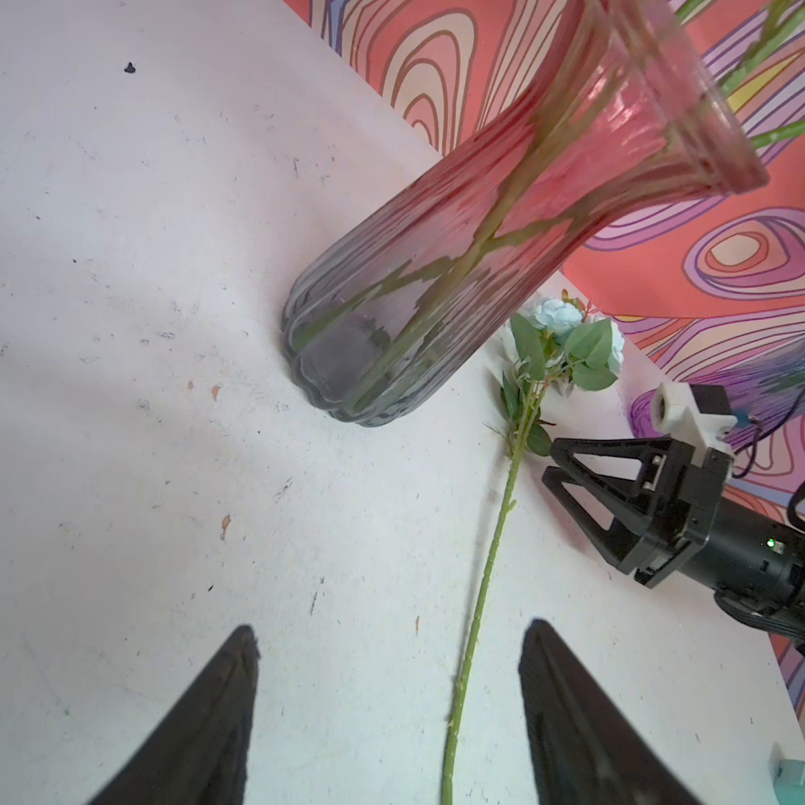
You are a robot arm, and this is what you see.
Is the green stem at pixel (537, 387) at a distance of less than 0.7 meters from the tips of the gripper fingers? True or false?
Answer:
true
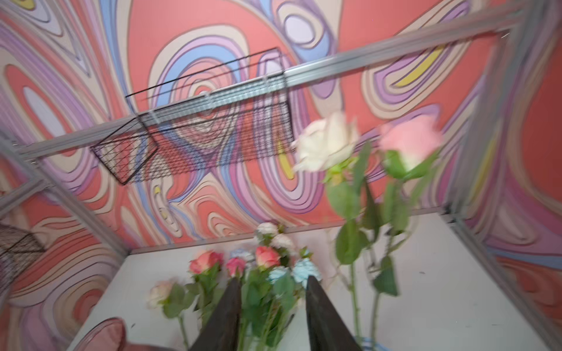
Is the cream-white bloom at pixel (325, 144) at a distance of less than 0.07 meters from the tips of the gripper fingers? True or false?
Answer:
false
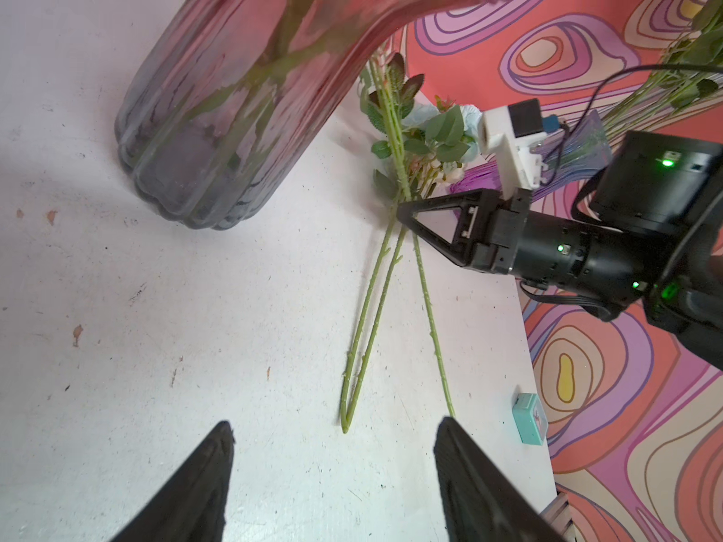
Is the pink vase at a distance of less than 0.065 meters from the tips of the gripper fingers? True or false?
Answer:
false
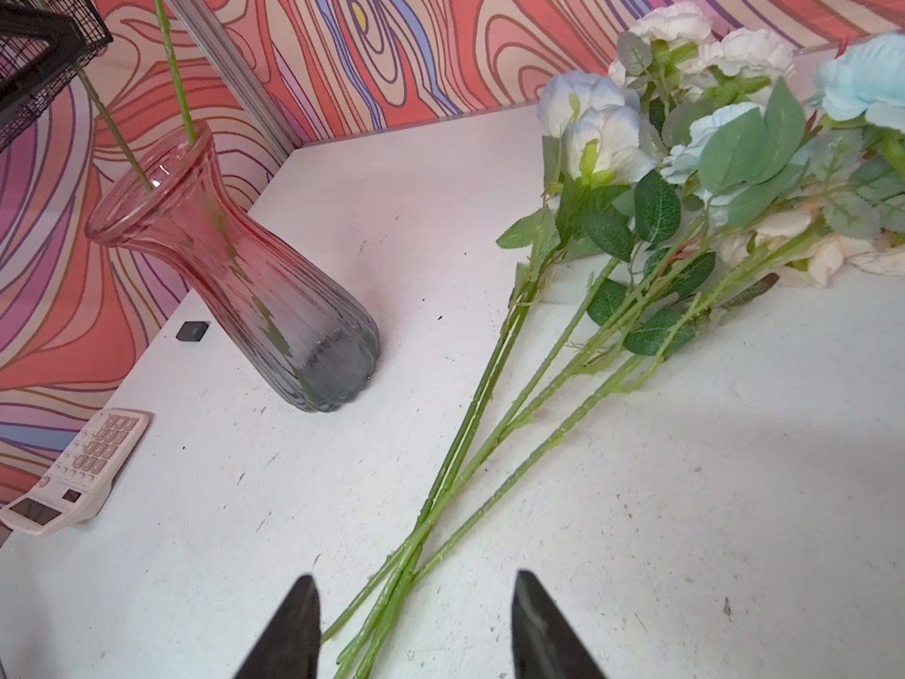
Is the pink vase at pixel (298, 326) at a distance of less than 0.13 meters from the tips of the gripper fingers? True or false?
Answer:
false
